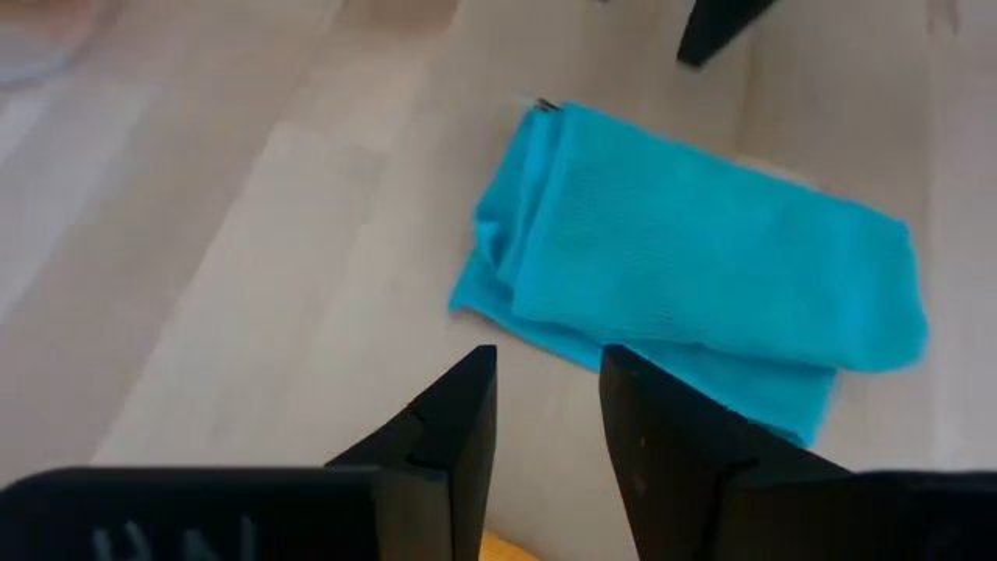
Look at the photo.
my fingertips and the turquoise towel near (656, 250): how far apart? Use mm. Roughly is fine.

86 mm

